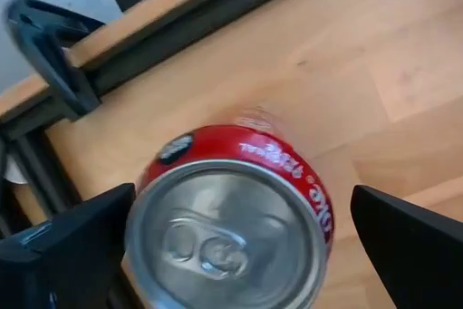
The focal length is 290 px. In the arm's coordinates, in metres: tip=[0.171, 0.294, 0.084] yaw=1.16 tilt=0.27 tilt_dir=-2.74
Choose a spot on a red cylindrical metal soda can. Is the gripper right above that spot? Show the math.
Red cylindrical metal soda can: at (230, 222)
Where the gripper would land: (235, 199)
Error right in the picture ~ 0.002 m
Error up in the picture ~ 0.005 m (as if seen from straight overhead; perspective puts the point's pixel below the landing spot)
Picture right, in the arm's axes = (cos(yaw), sin(yaw)) = (cos(1.16), sin(1.16)) = (0.399, 0.917)
Picture up, in the arm's axes = (-sin(yaw), cos(yaw)) = (-0.917, 0.399)
Move = error right * picture right + error up * picture up = 0.002 * (0.399, 0.917) + 0.005 * (-0.917, 0.399) = (-0.004, 0.004) m
New position = tip + move = (0.171, 0.294) + (-0.004, 0.004) = (0.167, 0.298) m
Distance to move = sqrt((-0.004)**2 + 0.004**2) = 0.006 m
Lined up (within 0.02 m)? 0.006 < 0.02, so yes
